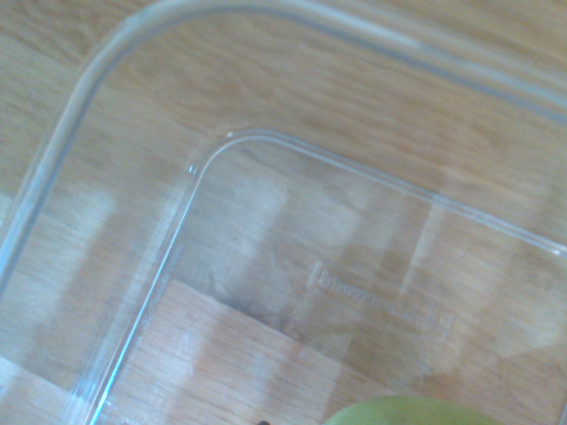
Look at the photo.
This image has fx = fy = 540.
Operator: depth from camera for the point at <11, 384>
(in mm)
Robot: 186 mm.
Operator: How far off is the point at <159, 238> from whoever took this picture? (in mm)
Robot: 188 mm.
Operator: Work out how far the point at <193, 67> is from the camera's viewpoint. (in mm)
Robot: 190 mm.
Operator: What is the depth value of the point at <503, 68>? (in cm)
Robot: 19.1 cm.
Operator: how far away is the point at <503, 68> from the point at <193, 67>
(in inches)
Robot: 4.3 in.
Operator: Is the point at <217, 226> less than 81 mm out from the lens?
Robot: No.
